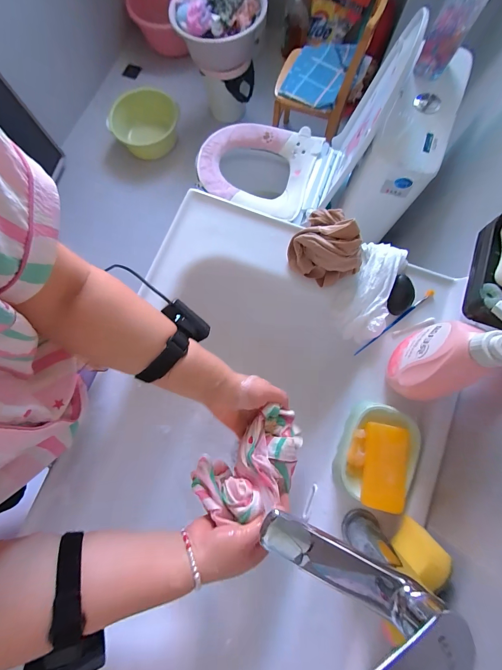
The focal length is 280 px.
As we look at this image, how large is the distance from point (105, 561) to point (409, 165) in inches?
32.97

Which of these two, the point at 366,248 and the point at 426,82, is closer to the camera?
the point at 366,248

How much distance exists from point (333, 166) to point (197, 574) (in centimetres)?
115.6

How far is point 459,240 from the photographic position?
67.5 centimetres

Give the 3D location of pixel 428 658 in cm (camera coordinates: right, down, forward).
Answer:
(12.3, 22.5, 20.6)

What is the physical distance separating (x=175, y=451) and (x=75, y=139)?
5.997ft

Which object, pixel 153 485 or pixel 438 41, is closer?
pixel 153 485

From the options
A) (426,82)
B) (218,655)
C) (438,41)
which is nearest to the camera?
(218,655)

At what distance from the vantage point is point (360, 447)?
394mm

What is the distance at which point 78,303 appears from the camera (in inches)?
11.37

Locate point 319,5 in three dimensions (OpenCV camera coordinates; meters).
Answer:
(0.347, -1.679, 1.419)

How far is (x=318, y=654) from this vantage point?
40.9 centimetres

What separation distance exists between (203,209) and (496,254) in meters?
0.413

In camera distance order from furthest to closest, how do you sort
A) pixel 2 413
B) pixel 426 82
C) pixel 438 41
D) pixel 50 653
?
pixel 426 82 → pixel 438 41 → pixel 50 653 → pixel 2 413

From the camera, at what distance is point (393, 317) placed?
454mm

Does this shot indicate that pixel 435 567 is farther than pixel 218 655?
No

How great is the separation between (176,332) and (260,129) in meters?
1.021

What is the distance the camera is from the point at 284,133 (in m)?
1.027

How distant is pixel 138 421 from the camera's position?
0.500 m

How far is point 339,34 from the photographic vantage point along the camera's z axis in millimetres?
1548

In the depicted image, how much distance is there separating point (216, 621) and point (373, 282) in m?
0.581

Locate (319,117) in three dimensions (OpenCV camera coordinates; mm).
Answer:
(315, -1010, 1307)

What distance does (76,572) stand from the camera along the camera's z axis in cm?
28.0
